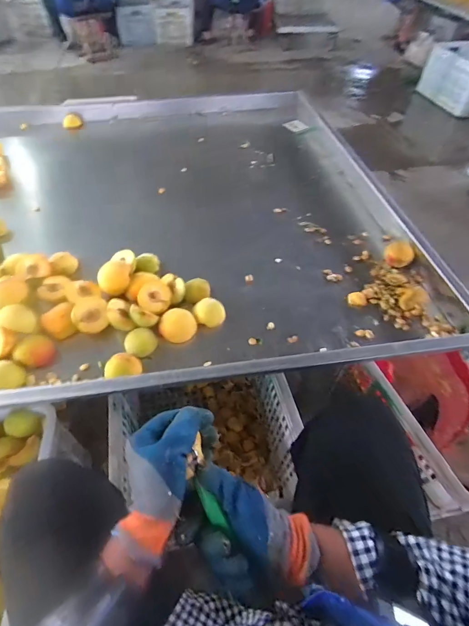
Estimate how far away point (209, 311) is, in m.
0.601
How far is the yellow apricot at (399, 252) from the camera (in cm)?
70.6
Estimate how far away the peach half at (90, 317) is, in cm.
60.4
